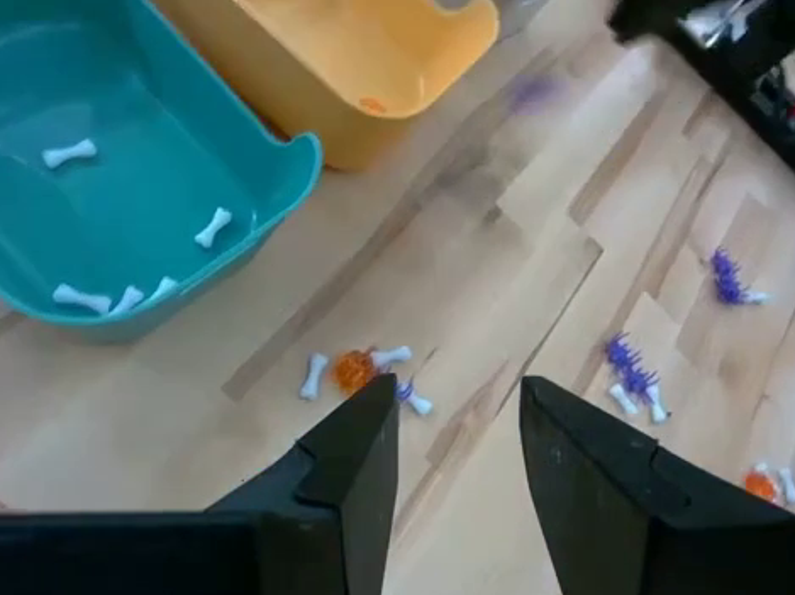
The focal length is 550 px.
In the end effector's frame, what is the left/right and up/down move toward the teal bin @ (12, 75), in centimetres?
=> 22.3 cm to the left; 7.1 cm up
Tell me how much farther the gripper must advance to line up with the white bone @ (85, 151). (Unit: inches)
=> about 7.8 in
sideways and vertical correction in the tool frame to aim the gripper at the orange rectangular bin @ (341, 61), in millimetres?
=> 60 mm to the left; 83 mm up
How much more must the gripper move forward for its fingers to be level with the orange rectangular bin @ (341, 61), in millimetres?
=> about 315 mm
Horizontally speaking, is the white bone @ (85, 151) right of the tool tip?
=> no
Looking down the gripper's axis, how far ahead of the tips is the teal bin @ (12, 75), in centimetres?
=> about 21.5 cm
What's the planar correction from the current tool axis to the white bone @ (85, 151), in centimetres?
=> 18.2 cm to the left; 3.3 cm up
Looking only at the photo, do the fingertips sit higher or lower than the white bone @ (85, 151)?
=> lower
